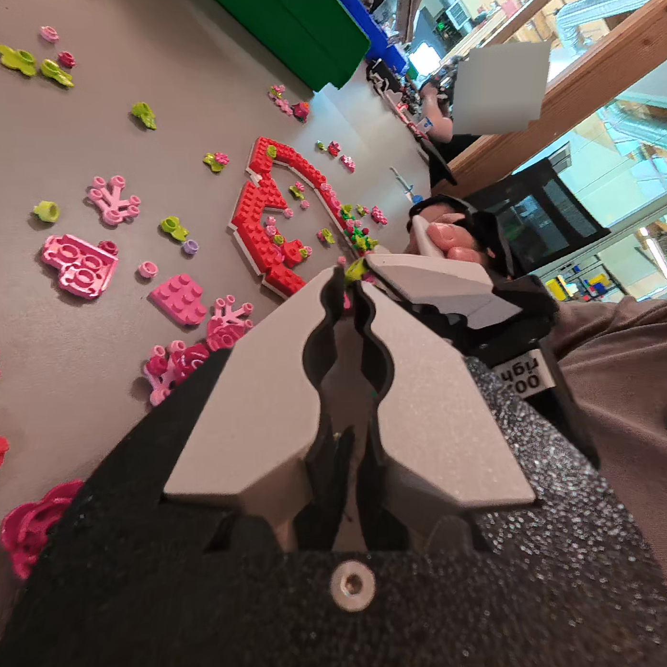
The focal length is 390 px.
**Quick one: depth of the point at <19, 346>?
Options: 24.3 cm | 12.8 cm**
12.8 cm

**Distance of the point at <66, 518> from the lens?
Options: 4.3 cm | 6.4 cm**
6.4 cm

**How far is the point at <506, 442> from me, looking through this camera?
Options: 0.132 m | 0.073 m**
0.073 m

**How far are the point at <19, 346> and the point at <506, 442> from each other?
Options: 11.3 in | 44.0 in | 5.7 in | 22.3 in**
5.7 in

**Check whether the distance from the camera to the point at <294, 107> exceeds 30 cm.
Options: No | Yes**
Yes

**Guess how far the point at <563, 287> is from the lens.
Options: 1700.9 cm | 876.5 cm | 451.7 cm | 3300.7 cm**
451.7 cm

